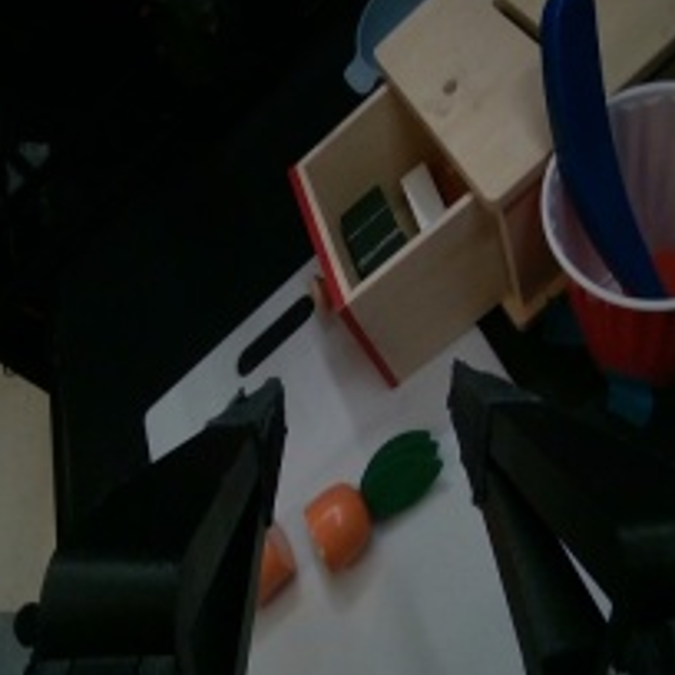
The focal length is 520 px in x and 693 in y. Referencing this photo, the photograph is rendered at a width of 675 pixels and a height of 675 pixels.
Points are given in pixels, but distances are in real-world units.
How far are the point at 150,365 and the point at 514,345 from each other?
355 millimetres

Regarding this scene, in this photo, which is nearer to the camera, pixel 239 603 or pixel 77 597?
pixel 77 597

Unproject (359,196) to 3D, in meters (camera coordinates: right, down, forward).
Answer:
(0.017, -0.081, 0.400)

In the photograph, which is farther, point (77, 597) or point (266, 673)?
point (266, 673)

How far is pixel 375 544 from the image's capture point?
349 millimetres

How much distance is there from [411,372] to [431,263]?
8.2 cm

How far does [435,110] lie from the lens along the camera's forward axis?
320 millimetres

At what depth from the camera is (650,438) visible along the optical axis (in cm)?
30.8

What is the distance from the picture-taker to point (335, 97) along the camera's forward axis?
1.881 ft

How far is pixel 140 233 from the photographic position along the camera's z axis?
0.648 metres

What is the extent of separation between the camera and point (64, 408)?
564 millimetres

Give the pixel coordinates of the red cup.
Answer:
[646, 236]

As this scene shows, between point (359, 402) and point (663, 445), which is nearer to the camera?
point (663, 445)

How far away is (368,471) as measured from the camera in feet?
1.150

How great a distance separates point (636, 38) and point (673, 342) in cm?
12.6

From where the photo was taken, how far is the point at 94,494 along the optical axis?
0.488 meters

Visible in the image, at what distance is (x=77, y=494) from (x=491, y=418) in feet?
1.602

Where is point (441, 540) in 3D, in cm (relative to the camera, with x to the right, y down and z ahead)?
(6.7, 9.8, 33.2)
